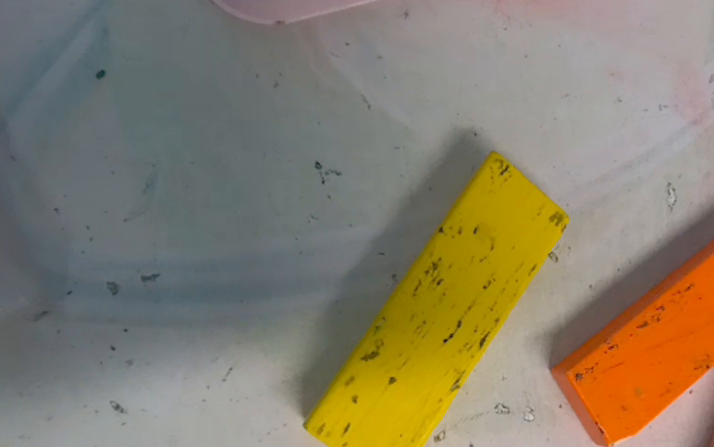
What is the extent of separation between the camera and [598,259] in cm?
19.0

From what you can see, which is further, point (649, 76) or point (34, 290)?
point (649, 76)

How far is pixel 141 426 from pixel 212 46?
96 millimetres

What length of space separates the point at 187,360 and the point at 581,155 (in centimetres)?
12.8

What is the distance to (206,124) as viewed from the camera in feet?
0.623

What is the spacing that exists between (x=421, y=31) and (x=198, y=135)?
0.223 ft

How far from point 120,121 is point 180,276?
3.9 cm

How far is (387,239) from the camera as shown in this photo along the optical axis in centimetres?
18.7

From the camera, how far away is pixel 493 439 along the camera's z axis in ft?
0.590

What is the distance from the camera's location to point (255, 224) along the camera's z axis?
18.6 cm

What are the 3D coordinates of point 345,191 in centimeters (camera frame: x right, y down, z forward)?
(-0.2, -0.7, 18.9)

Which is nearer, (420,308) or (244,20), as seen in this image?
(420,308)

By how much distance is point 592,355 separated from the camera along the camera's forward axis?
0.565ft

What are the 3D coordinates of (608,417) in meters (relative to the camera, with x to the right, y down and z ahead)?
(0.074, 0.053, 0.169)

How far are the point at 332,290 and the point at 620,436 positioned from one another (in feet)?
0.308

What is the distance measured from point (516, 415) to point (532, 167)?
0.072 meters

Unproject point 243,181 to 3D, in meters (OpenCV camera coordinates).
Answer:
(-0.028, -0.009, 0.188)

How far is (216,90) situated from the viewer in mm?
191

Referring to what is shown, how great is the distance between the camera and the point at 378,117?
0.192m

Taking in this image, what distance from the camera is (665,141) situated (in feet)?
0.645
